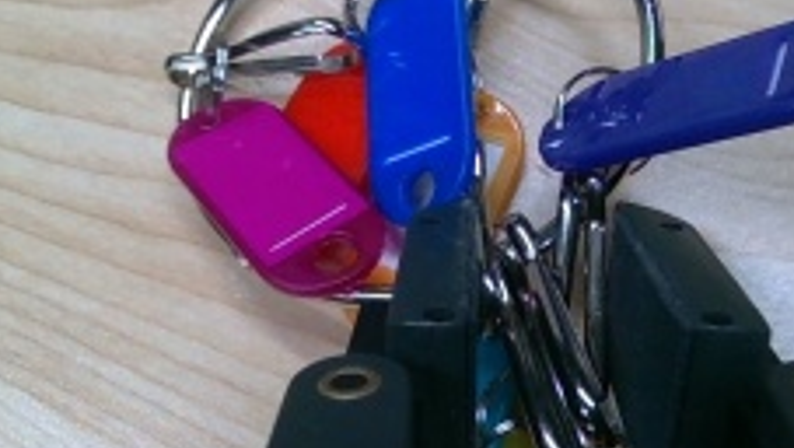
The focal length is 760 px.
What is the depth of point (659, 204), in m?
0.132
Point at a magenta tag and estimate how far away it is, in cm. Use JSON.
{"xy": [267, 197], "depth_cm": 12.1}
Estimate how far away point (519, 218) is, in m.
0.109
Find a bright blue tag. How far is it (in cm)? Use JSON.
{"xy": [417, 85], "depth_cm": 12.4}
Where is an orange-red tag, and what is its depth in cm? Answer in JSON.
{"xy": [327, 120], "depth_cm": 13.3}
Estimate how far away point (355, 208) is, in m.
0.117
